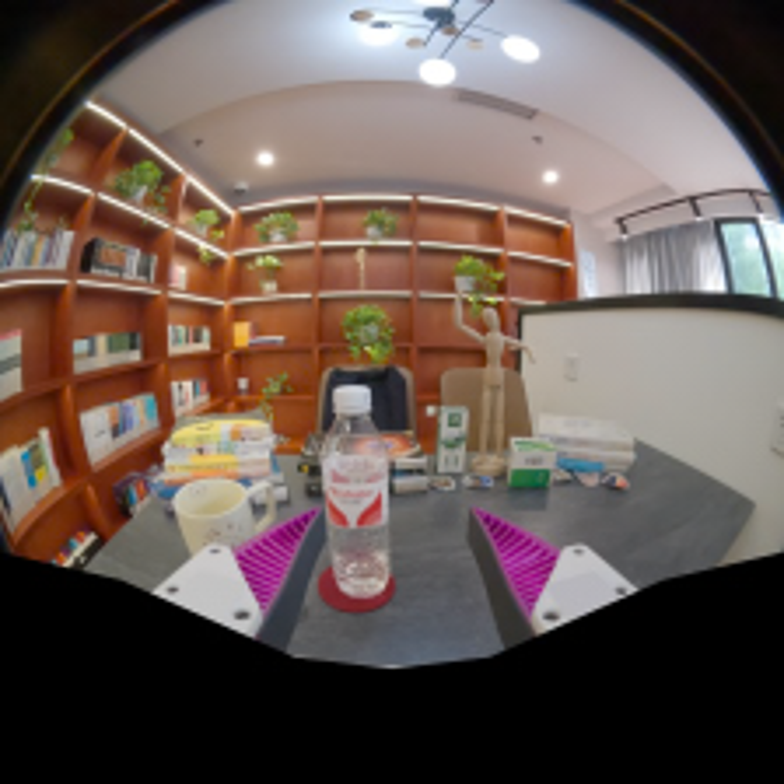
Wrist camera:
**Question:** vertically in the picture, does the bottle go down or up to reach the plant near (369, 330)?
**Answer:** Up.

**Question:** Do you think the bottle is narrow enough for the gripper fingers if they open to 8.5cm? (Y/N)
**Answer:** Y.

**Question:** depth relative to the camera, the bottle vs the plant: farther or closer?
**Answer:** Closer.

